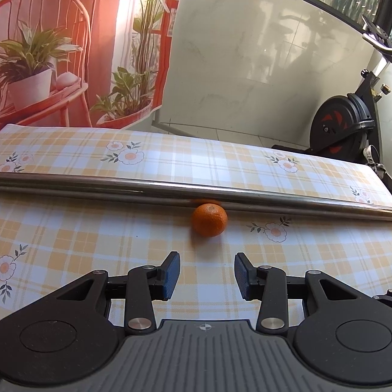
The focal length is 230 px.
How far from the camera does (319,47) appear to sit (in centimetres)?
99.6

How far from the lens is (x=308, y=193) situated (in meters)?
0.333

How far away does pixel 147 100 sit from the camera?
945 millimetres

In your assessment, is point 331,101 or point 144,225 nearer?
point 144,225

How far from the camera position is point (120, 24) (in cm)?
57.2

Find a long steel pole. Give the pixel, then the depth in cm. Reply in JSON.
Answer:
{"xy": [180, 188], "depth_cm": 25.1}

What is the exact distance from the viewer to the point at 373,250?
0.267 metres

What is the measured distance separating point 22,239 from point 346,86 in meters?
1.718

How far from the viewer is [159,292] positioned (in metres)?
0.095

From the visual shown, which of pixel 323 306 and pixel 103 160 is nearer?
pixel 323 306

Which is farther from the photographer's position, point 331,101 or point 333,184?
point 331,101

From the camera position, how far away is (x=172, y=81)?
113.2 centimetres

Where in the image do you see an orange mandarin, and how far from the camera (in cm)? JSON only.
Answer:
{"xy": [209, 219], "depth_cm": 23.2}

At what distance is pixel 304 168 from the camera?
0.389 meters

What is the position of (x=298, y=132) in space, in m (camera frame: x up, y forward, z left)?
(0.448, 1.423, -0.709)

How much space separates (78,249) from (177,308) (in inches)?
4.53

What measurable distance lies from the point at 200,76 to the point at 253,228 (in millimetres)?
1120

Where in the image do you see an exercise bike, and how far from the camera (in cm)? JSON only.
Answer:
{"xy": [349, 121], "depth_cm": 92.3}

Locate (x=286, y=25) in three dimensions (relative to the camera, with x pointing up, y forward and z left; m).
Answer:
(0.964, 0.919, -0.486)

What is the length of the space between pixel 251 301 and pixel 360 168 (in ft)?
1.577
